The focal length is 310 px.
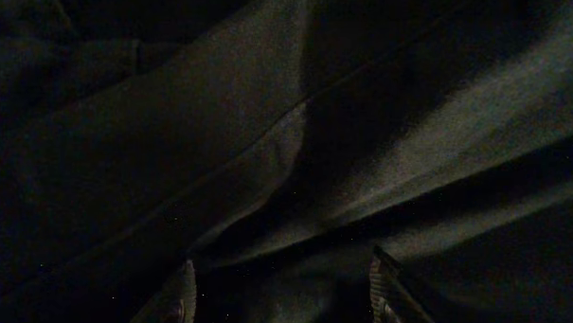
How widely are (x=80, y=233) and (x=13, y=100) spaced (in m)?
0.051

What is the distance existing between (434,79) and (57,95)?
0.138 meters

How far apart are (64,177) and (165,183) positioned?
0.109ft

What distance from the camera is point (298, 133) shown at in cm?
11.5

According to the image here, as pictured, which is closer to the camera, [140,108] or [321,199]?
[140,108]

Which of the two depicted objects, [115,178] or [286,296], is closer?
[115,178]

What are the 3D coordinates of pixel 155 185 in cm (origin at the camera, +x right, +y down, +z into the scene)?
(-4.5, 0.8, 10.5)

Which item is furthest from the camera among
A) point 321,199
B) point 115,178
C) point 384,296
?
point 321,199

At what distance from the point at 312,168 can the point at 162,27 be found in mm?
77

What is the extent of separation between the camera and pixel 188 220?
4.26 inches

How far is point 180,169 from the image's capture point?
4.17 inches

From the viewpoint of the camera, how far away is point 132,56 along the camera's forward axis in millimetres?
109

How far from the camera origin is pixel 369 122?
11.9cm

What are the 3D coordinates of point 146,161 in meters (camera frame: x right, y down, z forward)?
(-0.048, 0.000, 0.105)

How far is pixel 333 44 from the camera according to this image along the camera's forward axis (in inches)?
4.58

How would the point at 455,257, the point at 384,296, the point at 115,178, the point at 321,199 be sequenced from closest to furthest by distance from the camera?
the point at 384,296
the point at 115,178
the point at 321,199
the point at 455,257

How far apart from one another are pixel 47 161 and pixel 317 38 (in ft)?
0.341

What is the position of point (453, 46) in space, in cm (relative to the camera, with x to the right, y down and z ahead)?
(6.4, -4.4, 11.8)

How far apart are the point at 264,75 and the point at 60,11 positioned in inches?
3.02

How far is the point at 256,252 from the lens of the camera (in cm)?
12.4

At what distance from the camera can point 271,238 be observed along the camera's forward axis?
124 millimetres

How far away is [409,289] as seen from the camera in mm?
69

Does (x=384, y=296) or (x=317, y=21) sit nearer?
(x=384, y=296)
